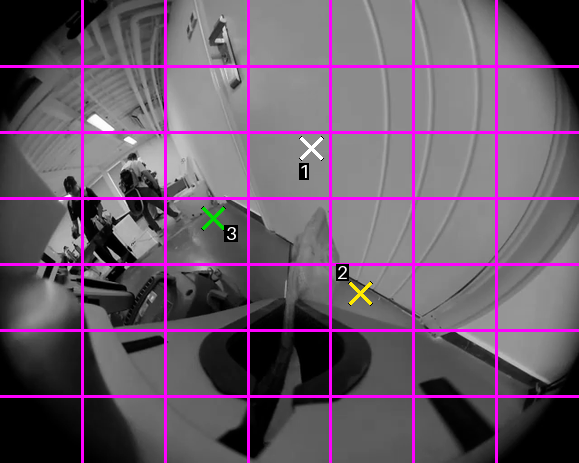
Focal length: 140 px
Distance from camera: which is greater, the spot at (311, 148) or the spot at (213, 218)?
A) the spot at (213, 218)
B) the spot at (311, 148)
A

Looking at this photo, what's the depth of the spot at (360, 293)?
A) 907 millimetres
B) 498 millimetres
B

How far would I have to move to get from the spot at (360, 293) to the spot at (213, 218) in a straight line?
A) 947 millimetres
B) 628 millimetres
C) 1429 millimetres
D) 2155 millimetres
C

